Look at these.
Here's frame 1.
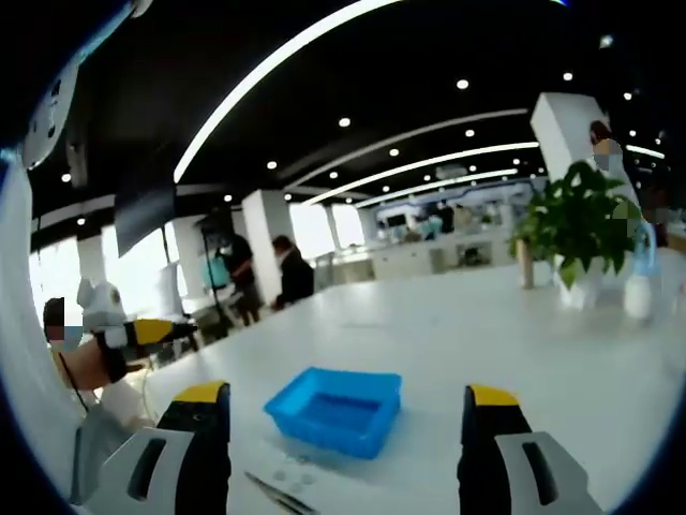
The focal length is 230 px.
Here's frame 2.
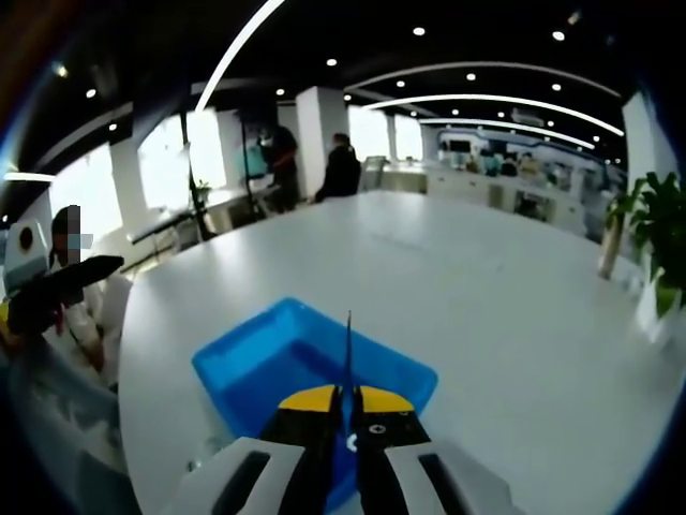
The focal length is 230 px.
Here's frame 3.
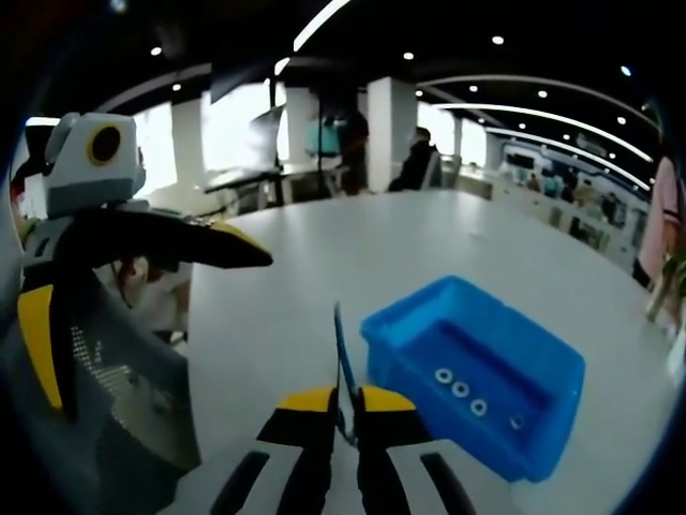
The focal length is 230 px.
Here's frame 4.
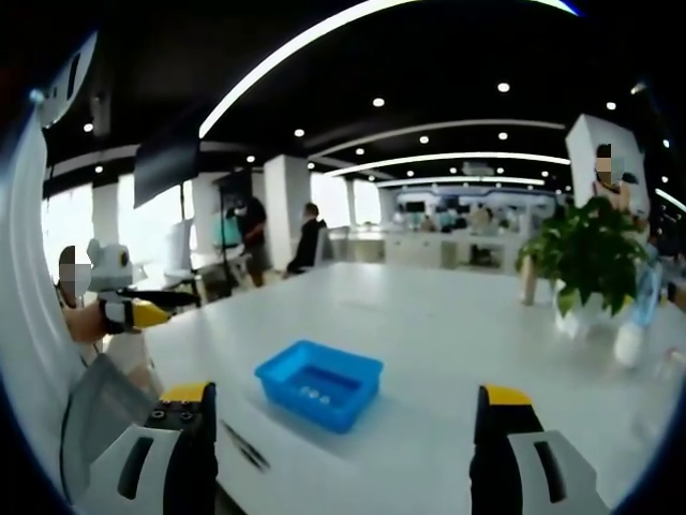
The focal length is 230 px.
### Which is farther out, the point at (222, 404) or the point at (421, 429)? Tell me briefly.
Farther: the point at (222, 404)

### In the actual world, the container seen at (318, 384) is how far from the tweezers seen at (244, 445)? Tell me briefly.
Best guess: 0.17m.

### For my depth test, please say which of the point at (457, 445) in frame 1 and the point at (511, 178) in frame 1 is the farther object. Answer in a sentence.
The point at (511, 178) in frame 1 is further away.

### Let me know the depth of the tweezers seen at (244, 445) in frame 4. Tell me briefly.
Estimated at 0.22m.

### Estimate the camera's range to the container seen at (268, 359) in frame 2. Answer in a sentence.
Its depth is about 0.22m.

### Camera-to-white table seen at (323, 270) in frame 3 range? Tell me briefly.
Depth: 0.33m.

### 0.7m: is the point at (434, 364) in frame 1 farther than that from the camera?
No.

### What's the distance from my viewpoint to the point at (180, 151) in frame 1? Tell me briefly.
Roughly 1.82m.

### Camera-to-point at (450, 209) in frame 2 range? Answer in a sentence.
The point at (450, 209) in frame 2 sits about 0.73m away.

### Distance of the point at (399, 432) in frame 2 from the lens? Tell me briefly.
Roughly 0.06m from the viewpoint.

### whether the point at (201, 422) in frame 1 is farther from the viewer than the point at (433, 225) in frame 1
No.

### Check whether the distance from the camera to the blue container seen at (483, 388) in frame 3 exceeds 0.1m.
Yes.

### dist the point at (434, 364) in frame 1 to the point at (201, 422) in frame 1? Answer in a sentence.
The distance is about 0.39m.

